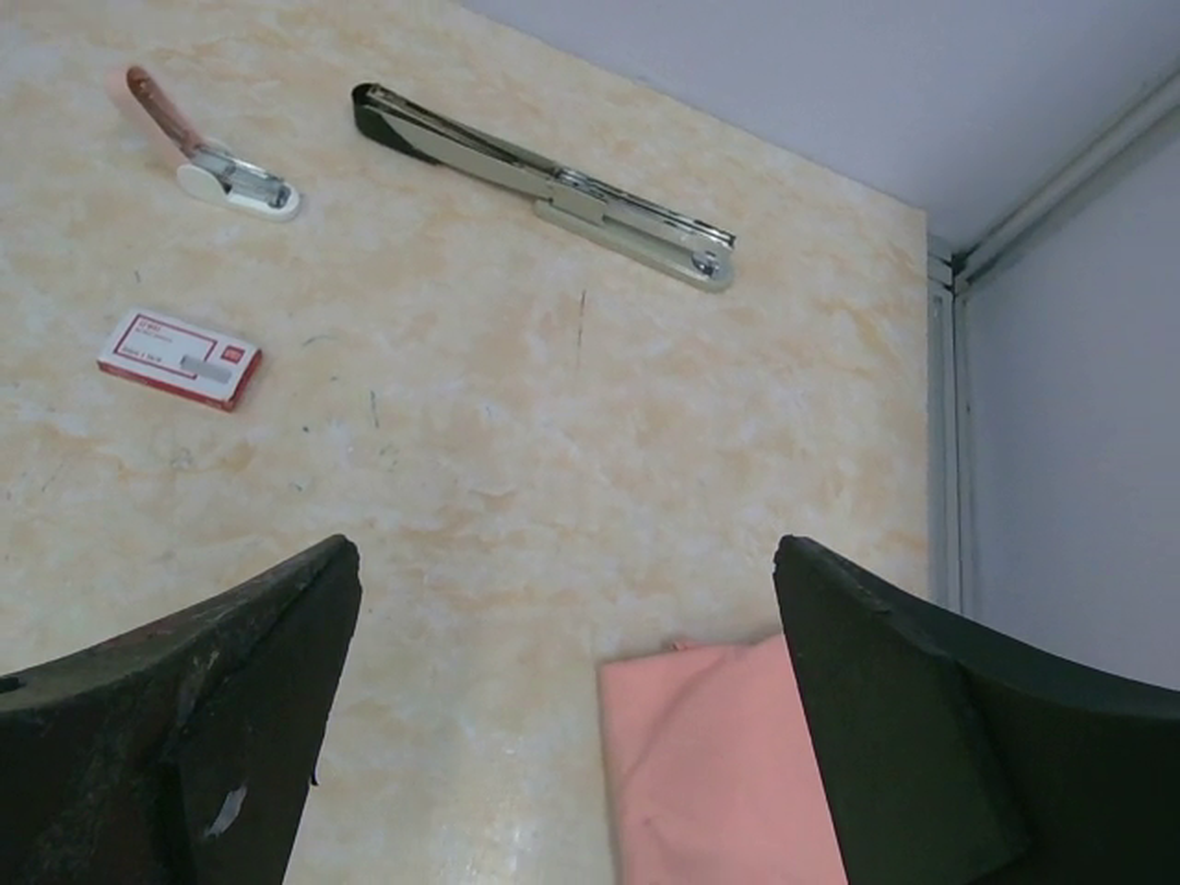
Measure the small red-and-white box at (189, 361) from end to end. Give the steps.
Actual span ≈ 7.2 cm
Opposite edges: (111, 336), (248, 380)
Span in pixels = √((248 - 111)² + (380 - 336)²) = 144 px
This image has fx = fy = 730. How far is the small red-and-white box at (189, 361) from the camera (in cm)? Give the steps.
Depth = focal length · actual span / span in pixels = 730 · 7.2 / 144 = 36.5 cm
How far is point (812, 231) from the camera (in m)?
0.59
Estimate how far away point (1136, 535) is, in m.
0.43
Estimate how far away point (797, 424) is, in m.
0.50
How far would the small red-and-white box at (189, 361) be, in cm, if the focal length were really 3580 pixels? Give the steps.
Depth = focal length · actual span / span in pixels = 3580 · 7.2 / 144 = 179.0 cm
